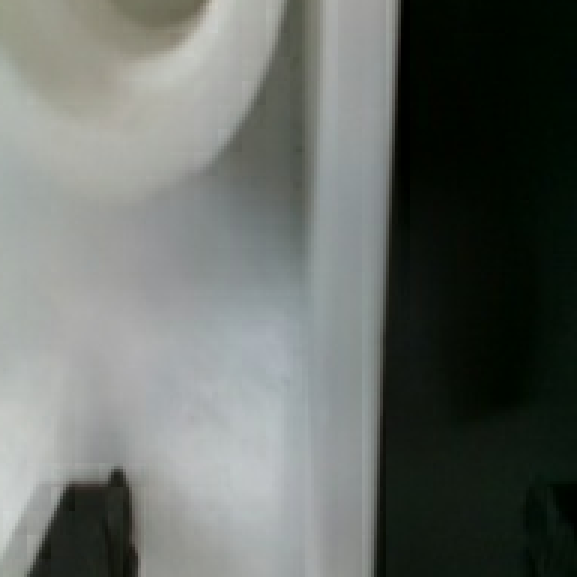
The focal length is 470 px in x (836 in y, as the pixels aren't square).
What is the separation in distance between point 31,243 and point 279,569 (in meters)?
0.057

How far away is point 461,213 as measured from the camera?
82mm

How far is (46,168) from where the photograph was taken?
72 mm

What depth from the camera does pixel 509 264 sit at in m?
0.085

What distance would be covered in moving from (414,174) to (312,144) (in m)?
0.018

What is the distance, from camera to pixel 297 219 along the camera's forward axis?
7.8cm

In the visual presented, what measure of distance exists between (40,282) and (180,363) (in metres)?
0.023

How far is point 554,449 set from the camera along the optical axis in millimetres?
98

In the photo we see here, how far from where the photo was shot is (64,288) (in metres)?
0.078

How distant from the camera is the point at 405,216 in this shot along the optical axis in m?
0.081

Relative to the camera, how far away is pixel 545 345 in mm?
90

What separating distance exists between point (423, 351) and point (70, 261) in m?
0.062

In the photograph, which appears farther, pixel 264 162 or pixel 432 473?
pixel 432 473

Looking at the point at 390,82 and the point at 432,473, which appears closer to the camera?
the point at 390,82

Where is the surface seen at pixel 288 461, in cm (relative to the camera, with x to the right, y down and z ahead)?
(0.0, 1.9, 9.1)

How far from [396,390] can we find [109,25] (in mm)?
60

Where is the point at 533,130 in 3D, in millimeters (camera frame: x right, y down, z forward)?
(41, -15, 79)

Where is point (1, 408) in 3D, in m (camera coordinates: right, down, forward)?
(-0.050, 0.012, 0.083)

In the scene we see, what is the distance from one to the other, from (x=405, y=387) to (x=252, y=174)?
38mm

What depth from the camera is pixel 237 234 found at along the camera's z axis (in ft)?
0.255
